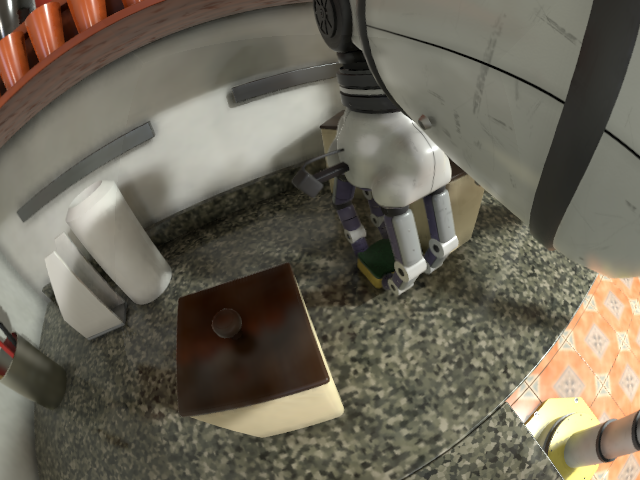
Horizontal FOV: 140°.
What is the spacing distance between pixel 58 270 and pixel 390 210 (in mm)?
509

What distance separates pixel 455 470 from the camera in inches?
7.29

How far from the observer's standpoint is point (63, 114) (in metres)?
0.300

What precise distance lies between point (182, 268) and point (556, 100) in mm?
578

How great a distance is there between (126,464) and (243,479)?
0.201 m

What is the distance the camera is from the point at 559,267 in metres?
0.341

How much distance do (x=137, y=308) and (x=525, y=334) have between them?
686 mm

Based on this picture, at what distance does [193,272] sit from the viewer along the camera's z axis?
48.1 cm

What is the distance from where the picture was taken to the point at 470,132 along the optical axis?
0.206ft

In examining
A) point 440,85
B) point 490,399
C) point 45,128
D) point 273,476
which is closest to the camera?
point 440,85

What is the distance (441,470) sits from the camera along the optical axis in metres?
0.190

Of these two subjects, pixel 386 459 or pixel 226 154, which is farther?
pixel 226 154

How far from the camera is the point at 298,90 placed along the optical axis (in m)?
0.515

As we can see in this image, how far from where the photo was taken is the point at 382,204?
248 millimetres

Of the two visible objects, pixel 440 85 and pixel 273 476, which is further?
pixel 273 476

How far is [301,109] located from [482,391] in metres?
0.625

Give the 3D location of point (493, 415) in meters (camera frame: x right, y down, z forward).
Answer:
(0.213, 0.216, 0.220)

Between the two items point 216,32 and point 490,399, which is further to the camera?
point 216,32

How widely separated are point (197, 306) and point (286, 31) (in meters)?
0.535

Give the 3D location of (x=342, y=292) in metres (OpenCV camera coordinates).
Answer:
(0.035, 0.082, 0.400)

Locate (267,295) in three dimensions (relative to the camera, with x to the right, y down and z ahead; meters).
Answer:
(-0.043, 0.045, 0.208)

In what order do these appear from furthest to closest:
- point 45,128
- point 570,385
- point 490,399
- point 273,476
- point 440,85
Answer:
point 570,385
point 45,128
point 490,399
point 273,476
point 440,85

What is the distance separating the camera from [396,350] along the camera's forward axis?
1.039 feet
